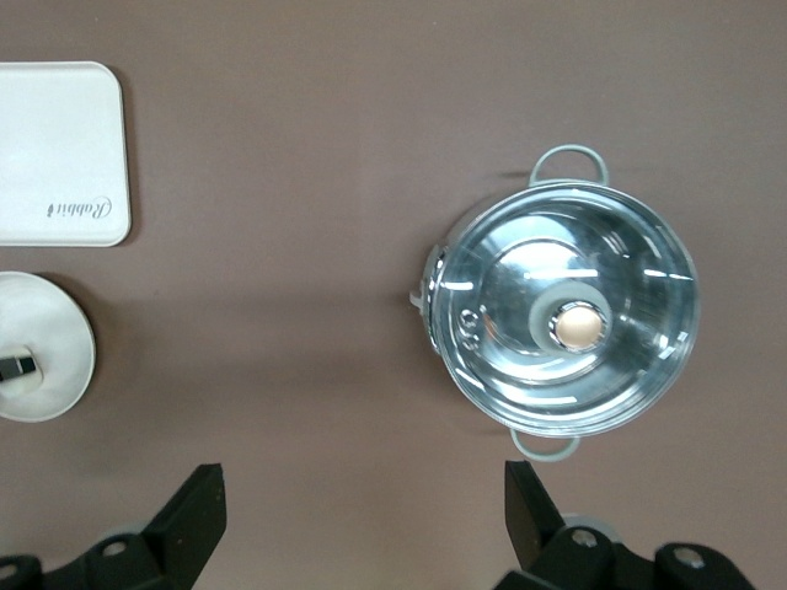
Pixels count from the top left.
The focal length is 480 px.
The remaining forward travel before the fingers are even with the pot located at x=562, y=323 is 235 millimeters.
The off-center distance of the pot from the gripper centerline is 152 millimeters to the right.
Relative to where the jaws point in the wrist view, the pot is 10 millimeters up.
